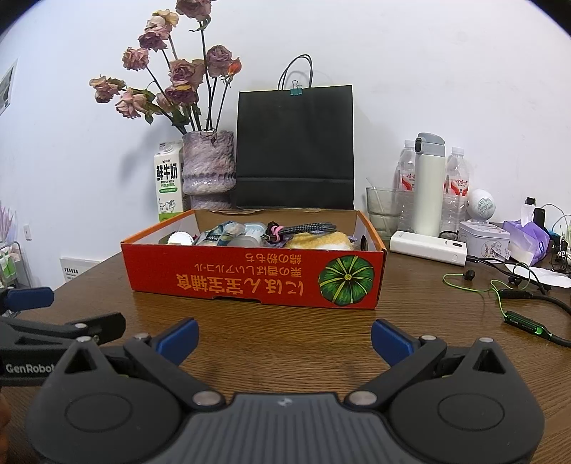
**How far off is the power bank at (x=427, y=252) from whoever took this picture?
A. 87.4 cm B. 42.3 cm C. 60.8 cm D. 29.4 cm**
B. 42.3 cm

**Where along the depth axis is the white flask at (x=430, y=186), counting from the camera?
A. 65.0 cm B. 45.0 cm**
B. 45.0 cm

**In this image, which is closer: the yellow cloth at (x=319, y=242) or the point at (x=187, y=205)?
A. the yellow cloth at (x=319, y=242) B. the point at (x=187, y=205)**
A. the yellow cloth at (x=319, y=242)

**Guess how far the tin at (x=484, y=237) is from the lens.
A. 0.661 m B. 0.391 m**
B. 0.391 m

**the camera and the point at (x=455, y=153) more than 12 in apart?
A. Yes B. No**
A. Yes

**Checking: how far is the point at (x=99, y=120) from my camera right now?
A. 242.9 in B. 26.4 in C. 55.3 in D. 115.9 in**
B. 26.4 in

